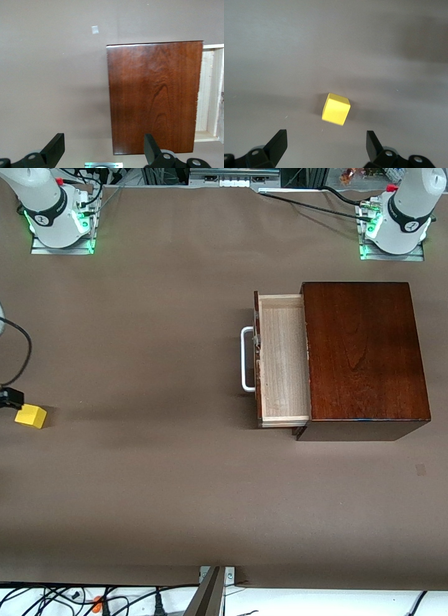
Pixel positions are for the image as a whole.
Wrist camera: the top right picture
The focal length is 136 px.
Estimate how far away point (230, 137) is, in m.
0.344
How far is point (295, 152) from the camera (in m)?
0.362
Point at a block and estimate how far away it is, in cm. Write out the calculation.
Pixel: (336, 109)
Opposite edges: (331, 122), (341, 95)
Span in the image = sqrt((341 - 331)^2 + (122 - 95)^2) = 29 px
True span ≈ 6.6 cm
Depth = focal length * true span / span in the image = 136 * 6.6 / 29 = 31.0 cm
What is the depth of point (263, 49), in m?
0.301
